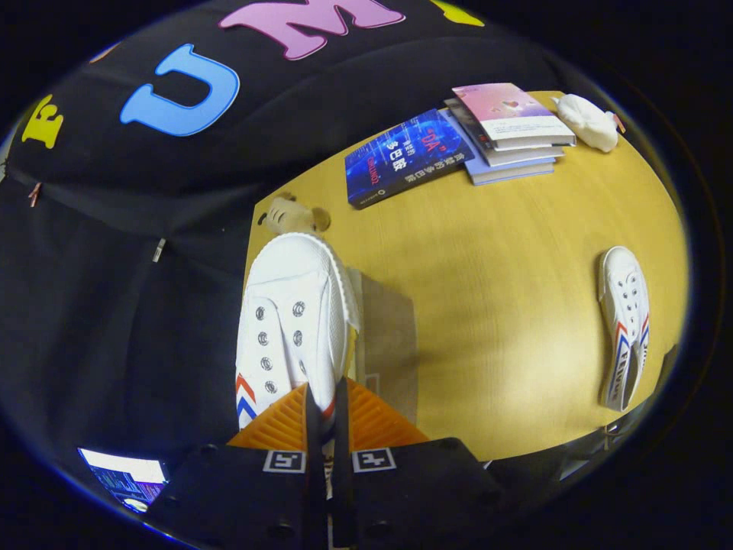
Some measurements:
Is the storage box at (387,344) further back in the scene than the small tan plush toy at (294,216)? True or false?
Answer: false
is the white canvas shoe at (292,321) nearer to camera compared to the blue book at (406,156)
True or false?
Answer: true
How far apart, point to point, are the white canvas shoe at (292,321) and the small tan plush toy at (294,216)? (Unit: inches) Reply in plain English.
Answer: A string stretched from the white canvas shoe at (292,321) to the small tan plush toy at (294,216) would measure 17.7 inches.
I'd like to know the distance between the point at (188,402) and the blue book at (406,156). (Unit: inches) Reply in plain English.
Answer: The vector from the point at (188,402) to the blue book at (406,156) has a length of 44.7 inches.
